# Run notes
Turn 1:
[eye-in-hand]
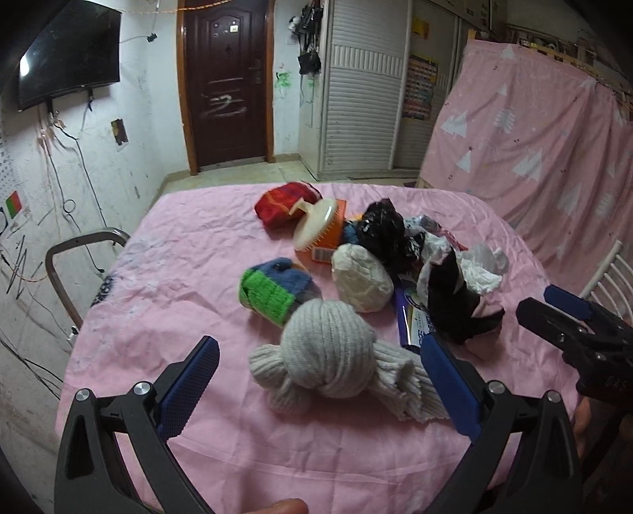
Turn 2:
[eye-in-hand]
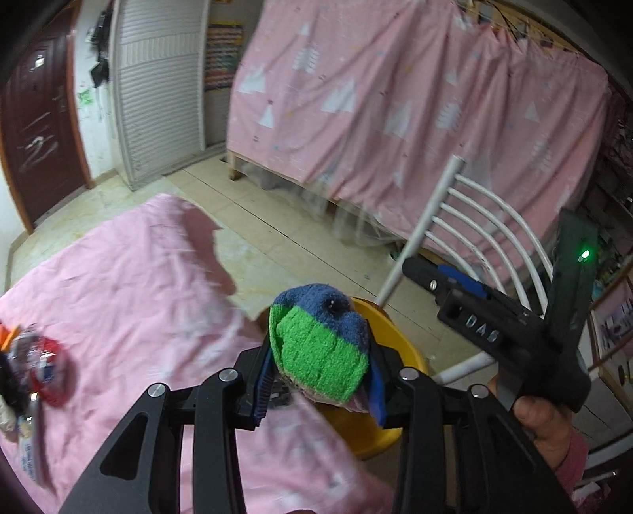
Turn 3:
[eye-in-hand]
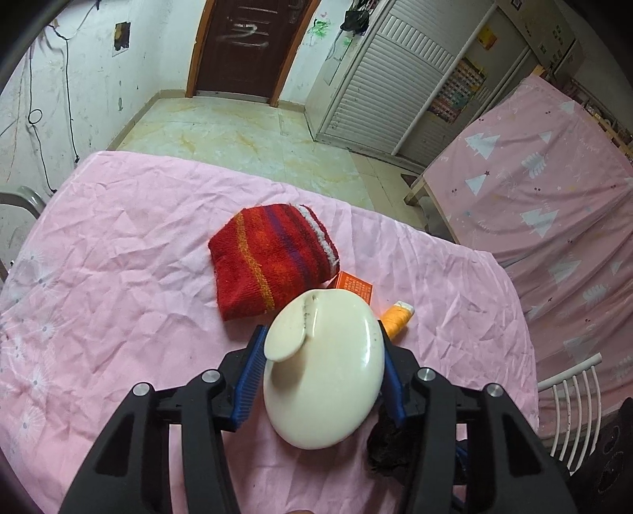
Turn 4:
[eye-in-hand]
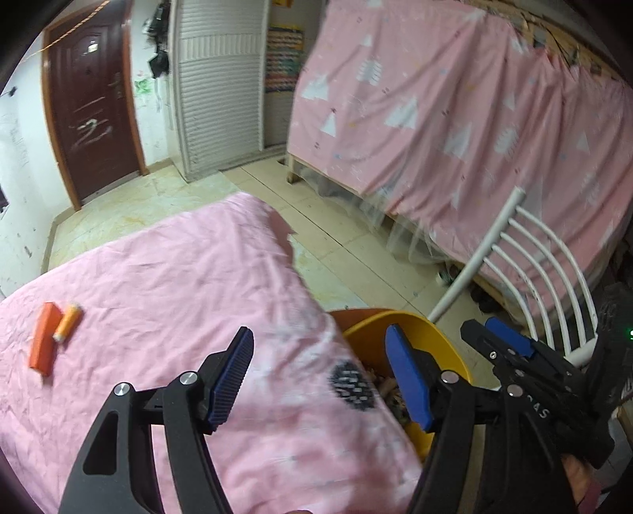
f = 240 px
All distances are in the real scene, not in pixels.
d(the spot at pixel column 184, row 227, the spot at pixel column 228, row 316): 14.8 cm.
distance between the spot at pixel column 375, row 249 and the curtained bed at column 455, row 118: 87.3 cm.
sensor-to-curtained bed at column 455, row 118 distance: 86.5 cm.
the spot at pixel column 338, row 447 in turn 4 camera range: 14.2 cm.
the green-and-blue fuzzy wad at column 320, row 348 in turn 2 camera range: 8.7 cm.
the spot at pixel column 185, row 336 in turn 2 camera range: 16.7 cm.
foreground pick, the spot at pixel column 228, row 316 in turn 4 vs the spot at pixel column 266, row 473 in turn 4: The spot at pixel column 266, row 473 in turn 4.
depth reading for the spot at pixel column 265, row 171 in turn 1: 218.9 cm.
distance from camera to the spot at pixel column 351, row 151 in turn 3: 188.7 cm.
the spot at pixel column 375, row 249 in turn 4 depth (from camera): 141.2 cm.
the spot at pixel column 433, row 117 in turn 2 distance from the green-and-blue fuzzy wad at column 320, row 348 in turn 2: 118.8 cm.
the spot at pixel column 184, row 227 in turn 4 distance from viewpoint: 27.7 cm.
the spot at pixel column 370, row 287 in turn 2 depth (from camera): 123.2 cm.
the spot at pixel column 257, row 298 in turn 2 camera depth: 108.4 cm.
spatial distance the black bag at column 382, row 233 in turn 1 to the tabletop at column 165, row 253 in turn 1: 22.2 cm.
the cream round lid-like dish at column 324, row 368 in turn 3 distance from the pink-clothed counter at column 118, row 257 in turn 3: 13.9 cm.
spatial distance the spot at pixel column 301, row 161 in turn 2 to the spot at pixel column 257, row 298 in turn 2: 77.0 cm.
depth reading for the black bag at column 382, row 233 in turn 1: 19.7 cm.
